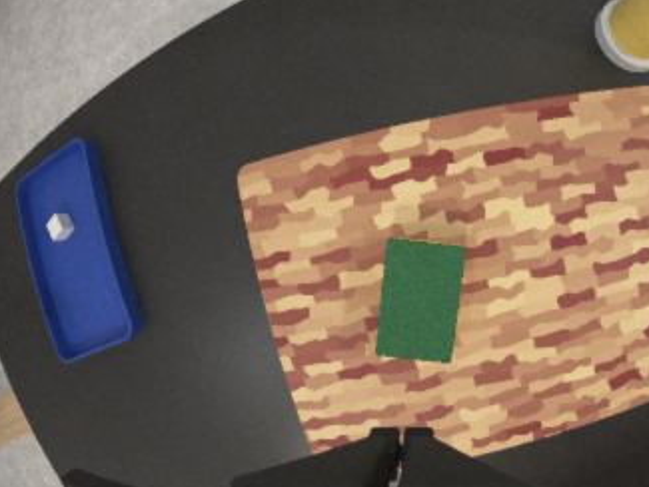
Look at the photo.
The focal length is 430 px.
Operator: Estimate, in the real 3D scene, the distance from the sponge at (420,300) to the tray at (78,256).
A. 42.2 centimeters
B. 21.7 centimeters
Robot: A. 42.2 centimeters
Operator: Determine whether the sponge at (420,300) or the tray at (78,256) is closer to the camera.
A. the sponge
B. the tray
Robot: A. the sponge
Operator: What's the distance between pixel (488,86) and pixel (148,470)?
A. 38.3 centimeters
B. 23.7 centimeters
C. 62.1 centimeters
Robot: C. 62.1 centimeters
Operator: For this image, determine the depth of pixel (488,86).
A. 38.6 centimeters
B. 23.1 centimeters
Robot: A. 38.6 centimeters
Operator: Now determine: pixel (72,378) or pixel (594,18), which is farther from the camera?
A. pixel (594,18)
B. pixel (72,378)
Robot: B. pixel (72,378)
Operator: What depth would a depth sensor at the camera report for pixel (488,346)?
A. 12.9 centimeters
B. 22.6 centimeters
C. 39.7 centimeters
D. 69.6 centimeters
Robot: C. 39.7 centimeters
